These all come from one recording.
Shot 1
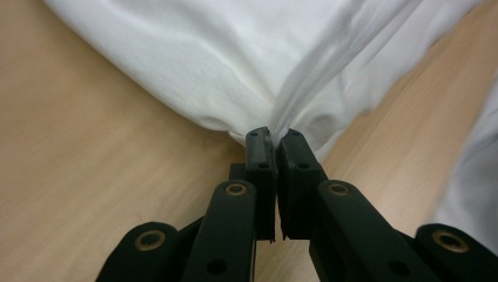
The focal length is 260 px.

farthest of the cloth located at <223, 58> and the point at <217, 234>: cloth located at <223, 58>
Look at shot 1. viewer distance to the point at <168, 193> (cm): 15.2
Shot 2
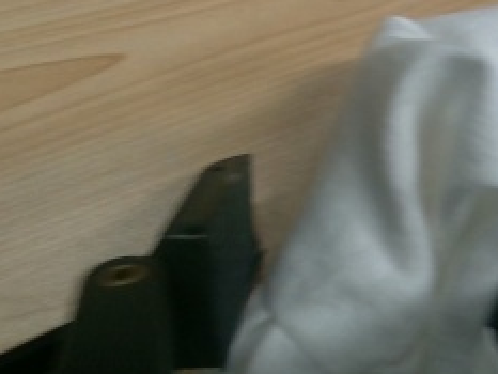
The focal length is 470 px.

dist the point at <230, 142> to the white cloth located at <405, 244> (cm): 5.2
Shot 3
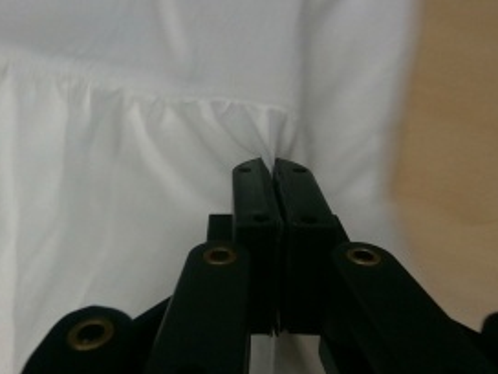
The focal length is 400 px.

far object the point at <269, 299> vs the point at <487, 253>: point at <487, 253>
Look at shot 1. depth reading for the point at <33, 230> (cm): 14.1
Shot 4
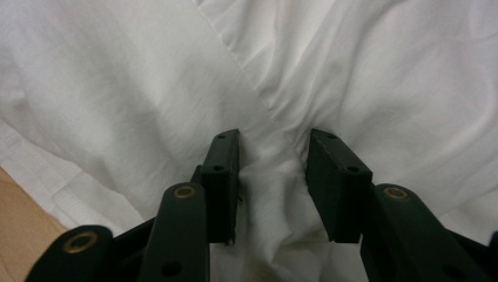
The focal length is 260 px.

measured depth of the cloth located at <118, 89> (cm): 10.9
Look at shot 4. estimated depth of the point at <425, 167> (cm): 9.9
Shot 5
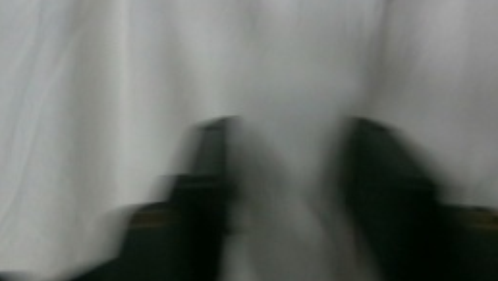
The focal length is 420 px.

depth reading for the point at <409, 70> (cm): 13.6
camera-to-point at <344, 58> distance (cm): 13.8
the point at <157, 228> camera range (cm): 7.0
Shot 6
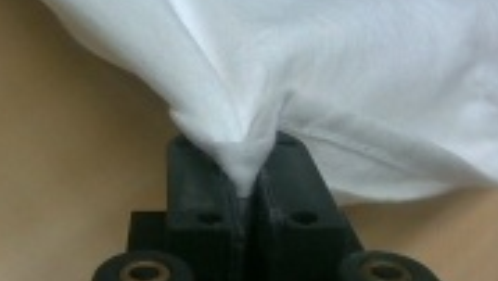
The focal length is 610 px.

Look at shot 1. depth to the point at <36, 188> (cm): 15.1
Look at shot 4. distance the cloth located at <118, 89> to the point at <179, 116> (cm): 2.9
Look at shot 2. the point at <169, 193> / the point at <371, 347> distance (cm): 5.8
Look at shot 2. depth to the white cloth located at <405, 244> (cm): 8.8
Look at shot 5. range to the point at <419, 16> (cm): 14.1
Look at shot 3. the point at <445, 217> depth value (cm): 16.6
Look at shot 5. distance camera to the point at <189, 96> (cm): 15.4
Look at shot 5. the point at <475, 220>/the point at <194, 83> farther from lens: point at <194, 83>
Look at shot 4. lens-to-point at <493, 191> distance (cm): 9.6
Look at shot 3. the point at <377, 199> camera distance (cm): 16.9
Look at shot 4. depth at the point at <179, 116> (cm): 10.9
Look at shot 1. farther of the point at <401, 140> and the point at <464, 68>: point at <464, 68>
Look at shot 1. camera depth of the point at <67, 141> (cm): 16.5
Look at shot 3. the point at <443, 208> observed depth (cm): 16.8
